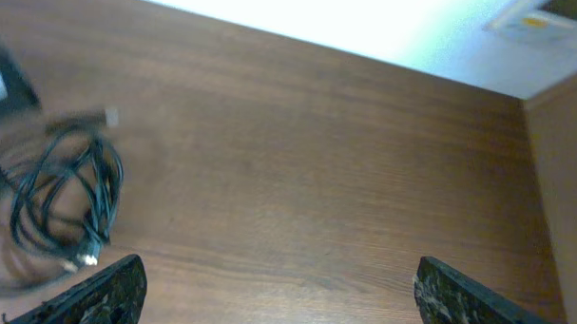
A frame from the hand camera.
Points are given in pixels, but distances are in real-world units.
As the crow flies, pixel (69, 271) to pixel (215, 283) is 17.3 centimetres.
In camera coordinates, pixel (275, 257) has a depth of 43.2 centimetres.
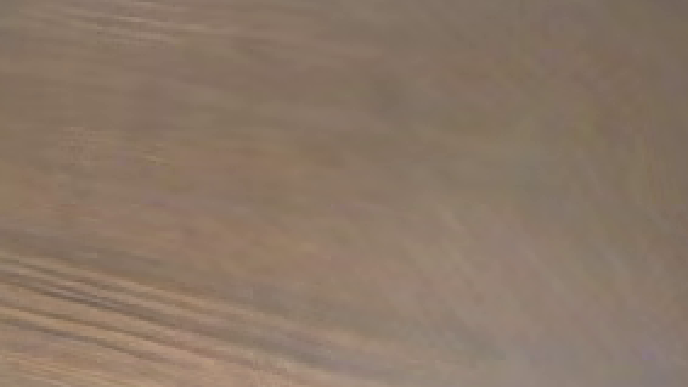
As the crow flies, pixel (523, 293) to pixel (681, 239) is 8.1 centimetres.
In camera coordinates, pixel (681, 239) has a depth of 43.3 centimetres.
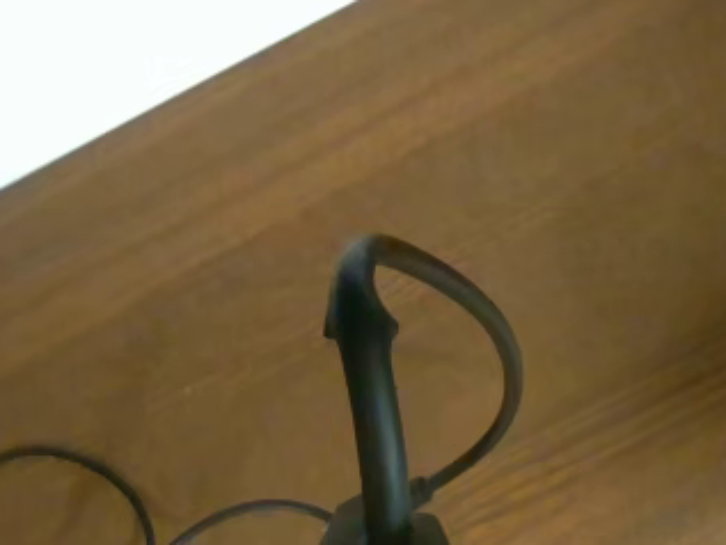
As the crow flies, pixel (459, 40) to pixel (468, 388) is 28.6 centimetres.
In camera coordinates, pixel (450, 296) has a depth of 53.5 centimetres.
